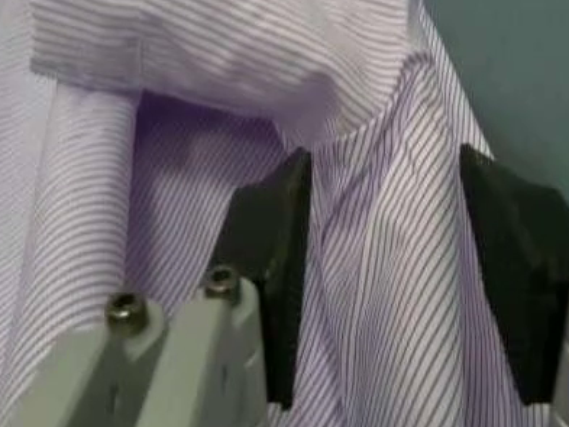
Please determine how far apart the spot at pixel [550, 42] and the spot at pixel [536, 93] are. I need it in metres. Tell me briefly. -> As the crow flies, the spot at pixel [550, 42] to the spot at pixel [536, 93] is 0.036m.
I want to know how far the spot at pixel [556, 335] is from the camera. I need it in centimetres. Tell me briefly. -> Seen from the camera, the spot at pixel [556, 335] lies at a depth of 8.9cm.
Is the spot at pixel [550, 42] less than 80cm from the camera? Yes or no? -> Yes.
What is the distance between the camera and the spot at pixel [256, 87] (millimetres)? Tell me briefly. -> The spot at pixel [256, 87] sits 158mm from the camera.
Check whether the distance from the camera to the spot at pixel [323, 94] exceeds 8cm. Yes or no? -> Yes.
